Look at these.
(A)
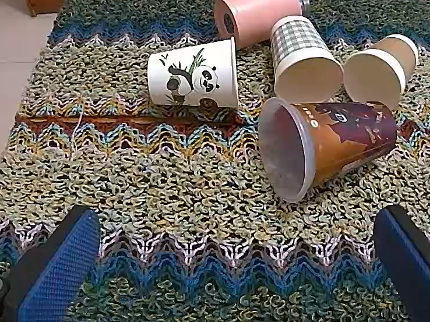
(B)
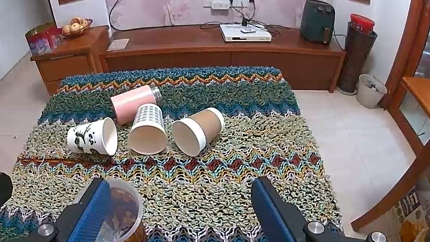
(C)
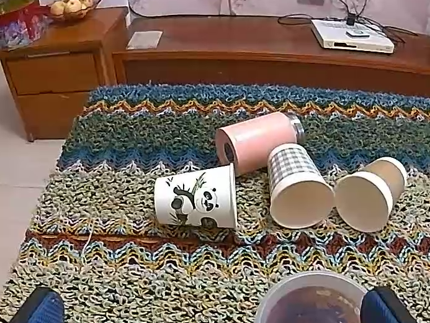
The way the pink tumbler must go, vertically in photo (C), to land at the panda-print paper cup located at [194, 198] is down.
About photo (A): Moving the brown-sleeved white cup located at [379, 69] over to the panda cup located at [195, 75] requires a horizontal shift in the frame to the left.
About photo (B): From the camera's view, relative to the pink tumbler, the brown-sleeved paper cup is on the right.
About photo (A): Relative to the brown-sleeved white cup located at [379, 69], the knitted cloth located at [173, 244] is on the left in the image.
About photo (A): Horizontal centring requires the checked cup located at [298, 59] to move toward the left.
